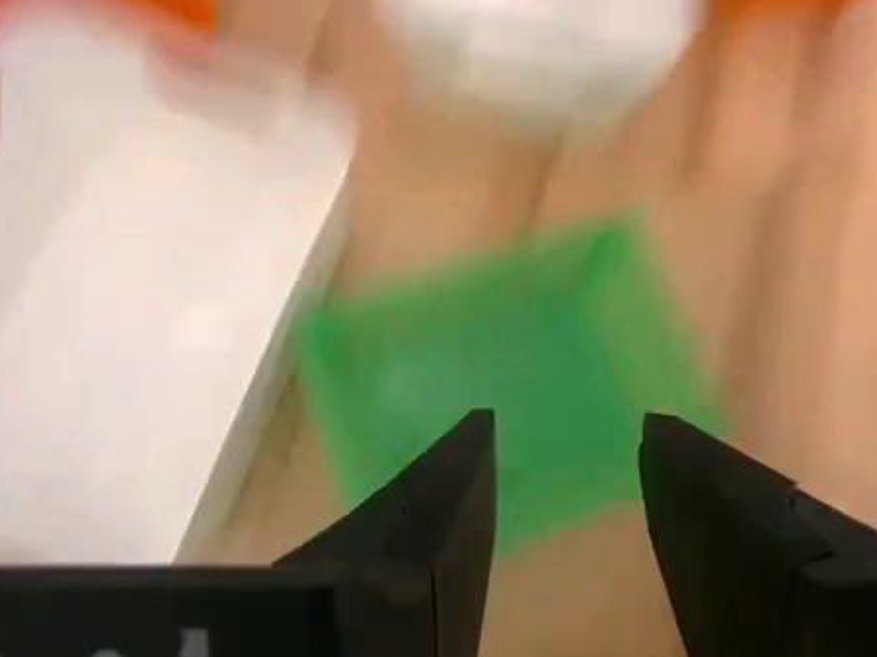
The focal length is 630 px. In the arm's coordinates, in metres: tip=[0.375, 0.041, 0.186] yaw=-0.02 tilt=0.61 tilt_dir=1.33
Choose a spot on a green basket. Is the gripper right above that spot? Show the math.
Green basket: at (540, 336)
Where the gripper would land: (474, 458)
Error right in the image ≈ 0.032 m
Error up in the image ≈ 0.061 m
Image right, in the arm's axes = (cos(yaw), sin(yaw)) = (cos(-0.02), sin(-0.02)) = (1.000, -0.020)
Image up, in the arm's axes = (-sin(yaw), cos(yaw)) = (0.020, 1.000)
Move = error right × image right + error up × image up = 0.032 × (1.000, -0.020) + 0.061 × (0.020, 1.000) = (0.033, 0.060) m
Target = tip + move = (0.375, 0.041) + (0.033, 0.060) = (0.408, 0.101) m
Length of the move = √(0.033² + 0.060²) = 0.068 m
Lined up (within 0.02 m)? 0.068 ≥ 0.02, so no
